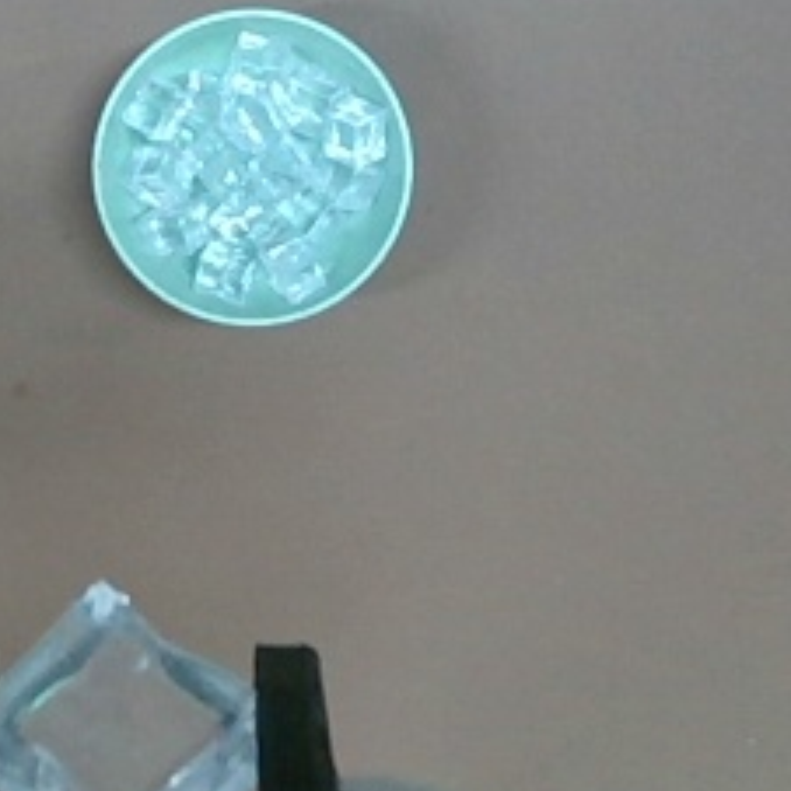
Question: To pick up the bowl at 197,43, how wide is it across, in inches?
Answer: 5.3 in

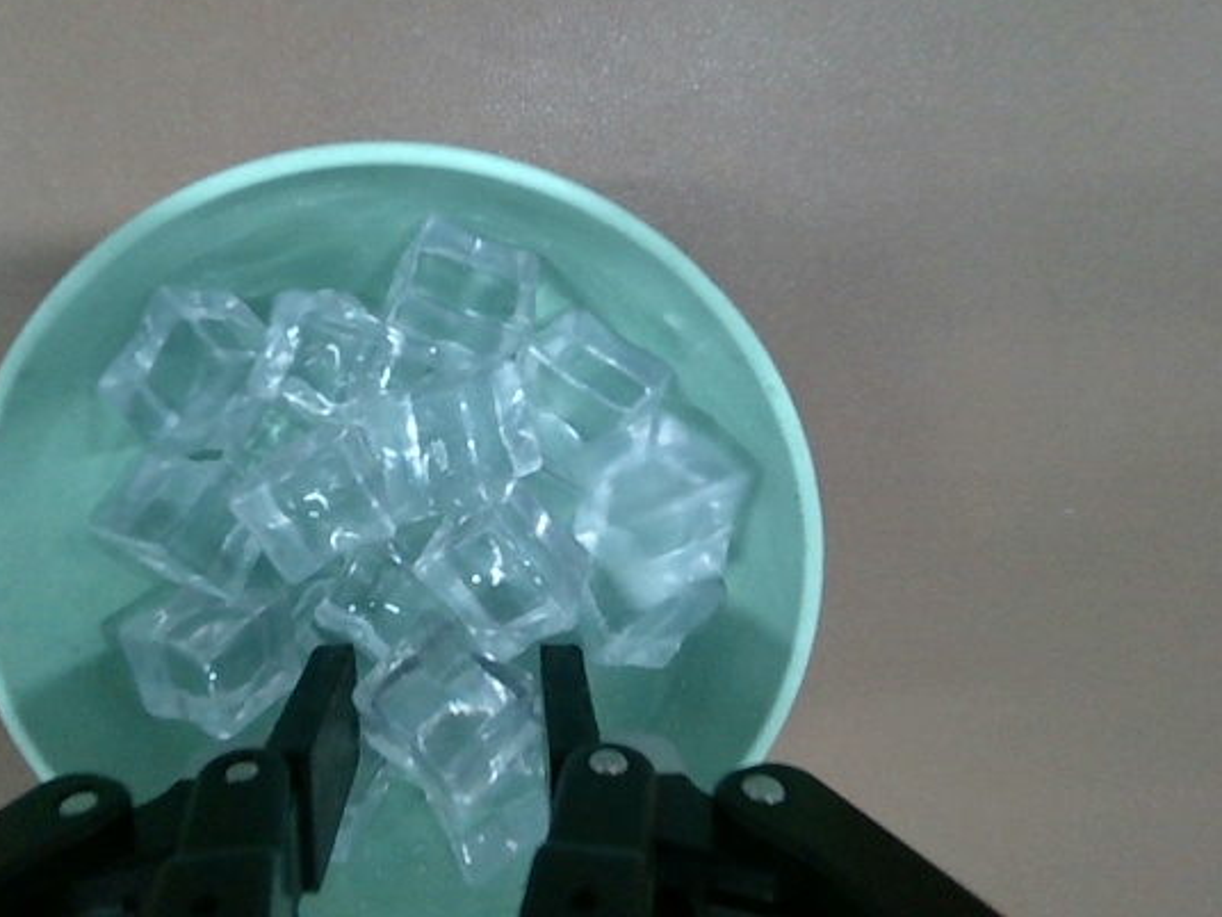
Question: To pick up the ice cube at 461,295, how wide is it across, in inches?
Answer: 1.0 in

